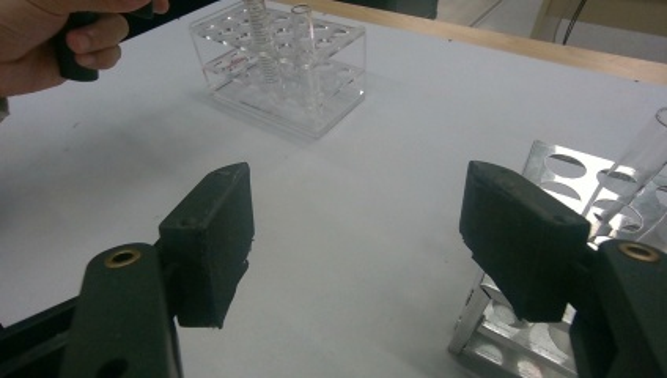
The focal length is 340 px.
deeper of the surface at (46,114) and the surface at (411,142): The surface at (46,114)
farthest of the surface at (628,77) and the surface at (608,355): The surface at (628,77)
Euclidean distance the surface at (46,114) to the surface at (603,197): 0.490m
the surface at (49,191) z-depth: 0.285m
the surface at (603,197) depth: 0.156m
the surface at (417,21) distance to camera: 0.531m
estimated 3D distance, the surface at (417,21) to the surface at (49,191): 0.517m
